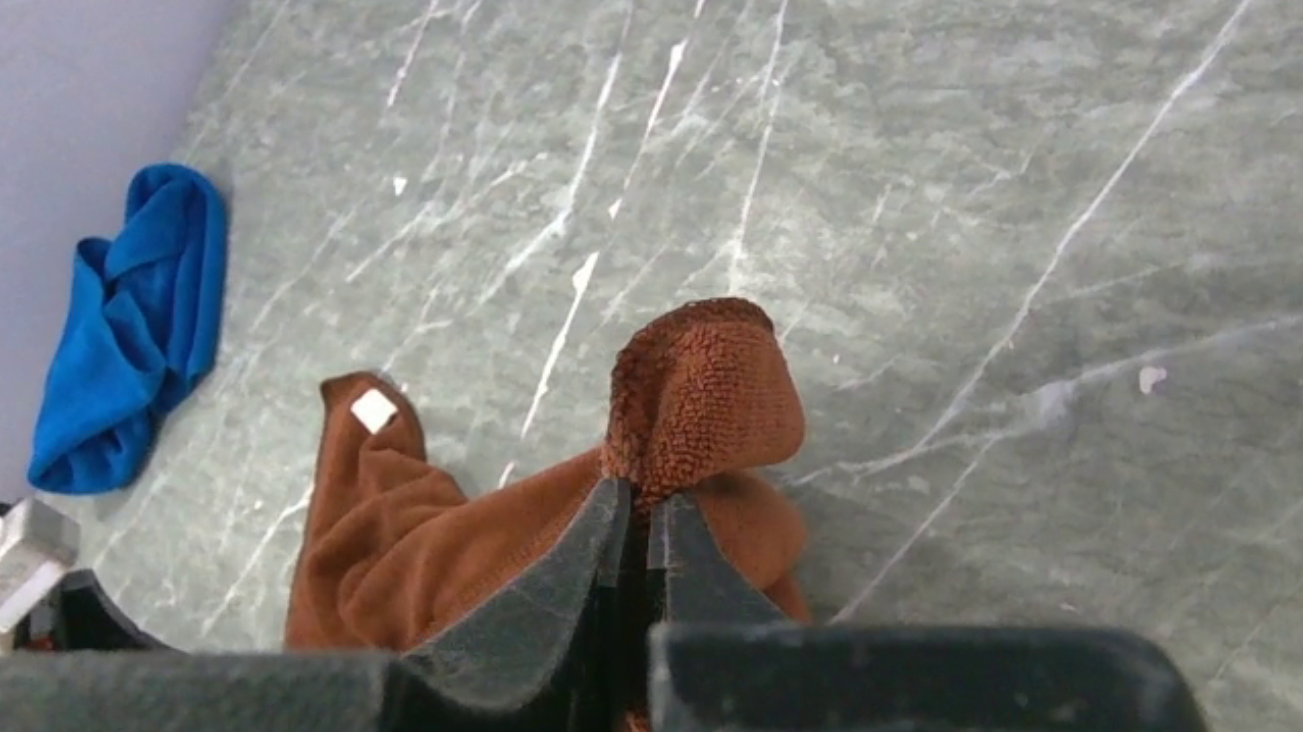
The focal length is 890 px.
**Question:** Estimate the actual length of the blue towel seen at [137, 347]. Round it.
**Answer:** 24 centimeters

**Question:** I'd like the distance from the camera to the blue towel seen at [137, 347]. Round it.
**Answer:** 61 centimeters

